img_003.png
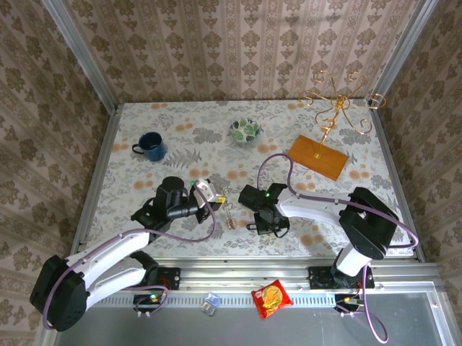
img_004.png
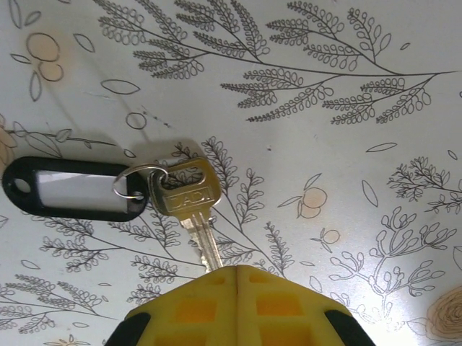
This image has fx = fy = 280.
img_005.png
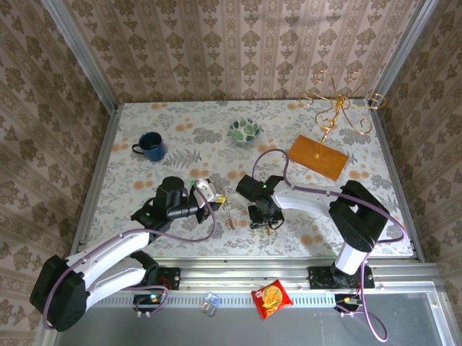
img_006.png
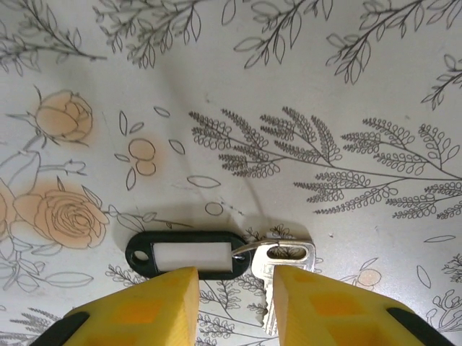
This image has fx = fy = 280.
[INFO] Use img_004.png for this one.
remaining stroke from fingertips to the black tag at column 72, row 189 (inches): 0.7
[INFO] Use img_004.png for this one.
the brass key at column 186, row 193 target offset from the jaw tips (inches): left 0.7, up 0.9, forward 0.7
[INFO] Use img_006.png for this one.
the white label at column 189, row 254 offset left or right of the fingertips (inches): left 0.7
